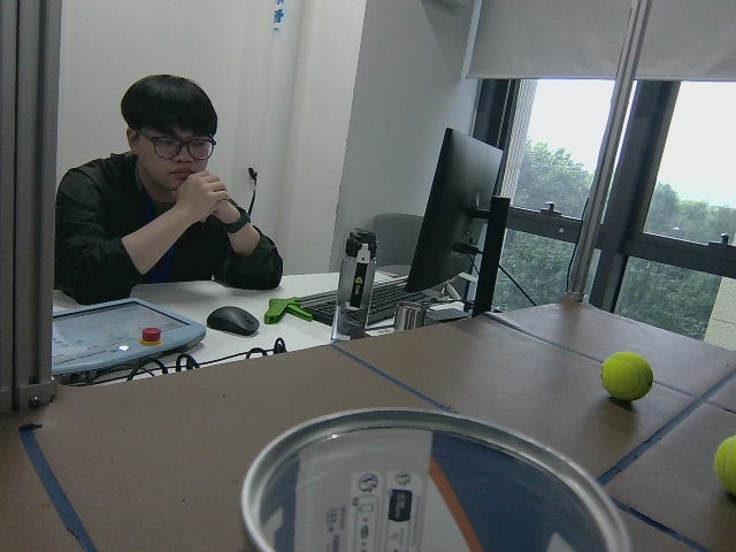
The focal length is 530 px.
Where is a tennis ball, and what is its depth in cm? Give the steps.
Pixel: (627, 376)
Endpoints: (627, 352), (627, 400)
Size in pixels = 400 - 352 = 48 px
Real size: about 6.5 cm
Distance from the camera = focal length * real size / size in pixels = 530 * 6.5 / 48 = 71.8 cm
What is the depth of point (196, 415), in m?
0.536
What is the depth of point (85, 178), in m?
1.162
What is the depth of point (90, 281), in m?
1.060
